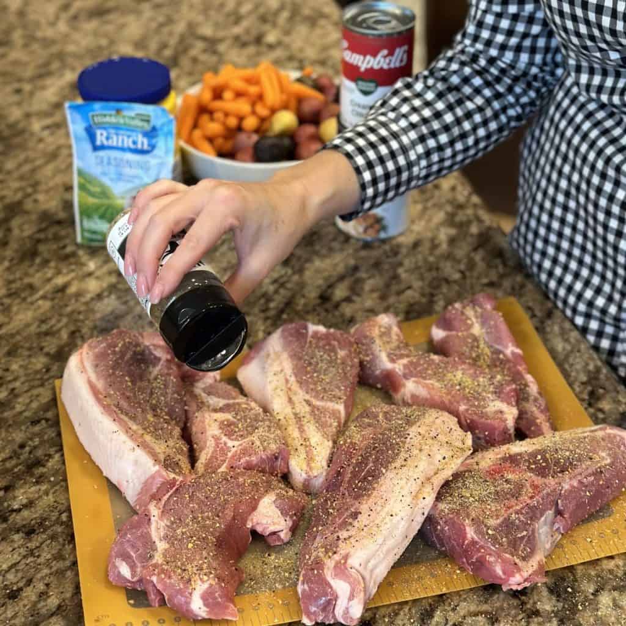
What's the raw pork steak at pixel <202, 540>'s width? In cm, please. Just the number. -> 10.1
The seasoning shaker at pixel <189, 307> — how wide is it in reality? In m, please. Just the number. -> 0.052
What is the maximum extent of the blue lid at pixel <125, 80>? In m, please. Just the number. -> 0.078
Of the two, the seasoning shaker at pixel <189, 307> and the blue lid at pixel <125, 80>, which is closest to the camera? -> seasoning shaker
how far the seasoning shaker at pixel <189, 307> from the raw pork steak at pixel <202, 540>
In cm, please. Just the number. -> 15.6
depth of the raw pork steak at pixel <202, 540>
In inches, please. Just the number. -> 33.4
